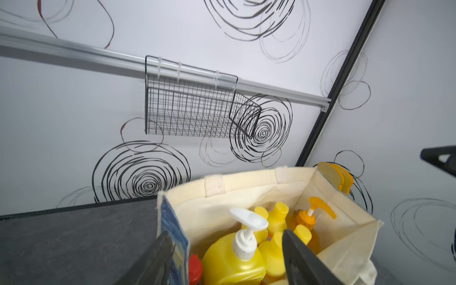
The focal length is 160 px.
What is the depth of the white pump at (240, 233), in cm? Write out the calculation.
True size ≈ 6.3 cm
Edges: (233, 250), (251, 211)
Size in pixels = √((251 − 233)² + (250 − 211)²) = 43 px
Distance from the camera = focal length × true size / size in pixels = 160 × 6.3 / 43 = 23.4 cm
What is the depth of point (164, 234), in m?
0.09
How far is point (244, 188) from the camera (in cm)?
30.8
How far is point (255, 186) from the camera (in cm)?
31.8
